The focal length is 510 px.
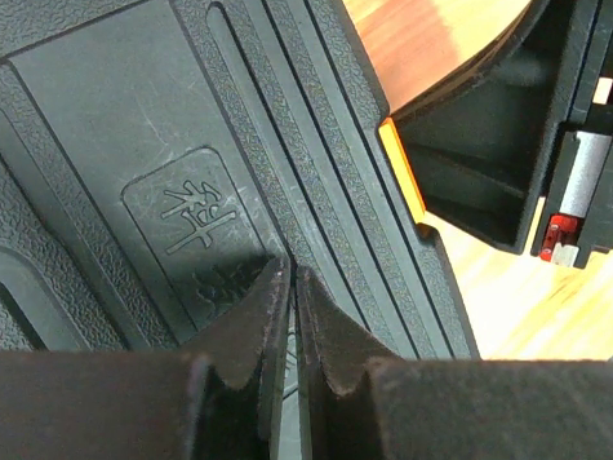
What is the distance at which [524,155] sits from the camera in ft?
0.532

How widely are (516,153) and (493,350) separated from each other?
0.150m

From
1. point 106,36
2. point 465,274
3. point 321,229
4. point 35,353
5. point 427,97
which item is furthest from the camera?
point 465,274

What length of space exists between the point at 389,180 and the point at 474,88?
0.038m

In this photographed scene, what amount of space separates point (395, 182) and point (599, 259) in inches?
8.28

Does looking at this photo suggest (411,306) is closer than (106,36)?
No

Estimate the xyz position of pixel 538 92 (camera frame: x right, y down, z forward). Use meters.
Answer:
(0.067, -0.040, 0.146)

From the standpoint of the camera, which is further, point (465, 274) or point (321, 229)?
point (465, 274)

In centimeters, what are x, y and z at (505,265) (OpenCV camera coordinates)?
(10.6, 1.9, 27.3)

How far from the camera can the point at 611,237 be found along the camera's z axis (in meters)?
0.150

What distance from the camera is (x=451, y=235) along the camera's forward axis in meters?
0.255

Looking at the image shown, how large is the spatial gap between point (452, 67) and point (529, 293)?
0.133 metres

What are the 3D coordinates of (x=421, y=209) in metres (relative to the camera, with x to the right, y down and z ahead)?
(0.037, -0.007, 0.166)

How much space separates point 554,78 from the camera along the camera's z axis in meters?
0.139

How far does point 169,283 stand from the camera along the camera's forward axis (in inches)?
5.19

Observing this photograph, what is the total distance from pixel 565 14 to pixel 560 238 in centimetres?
6.8

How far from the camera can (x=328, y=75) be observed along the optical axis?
0.473ft

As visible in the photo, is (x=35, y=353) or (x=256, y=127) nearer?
(x=35, y=353)

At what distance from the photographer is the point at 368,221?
0.515 feet

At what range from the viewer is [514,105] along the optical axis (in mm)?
153

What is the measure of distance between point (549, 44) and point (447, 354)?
0.104 meters

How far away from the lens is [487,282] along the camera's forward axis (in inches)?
10.63

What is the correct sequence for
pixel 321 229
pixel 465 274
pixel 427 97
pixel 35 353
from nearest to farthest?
pixel 35 353 < pixel 321 229 < pixel 427 97 < pixel 465 274
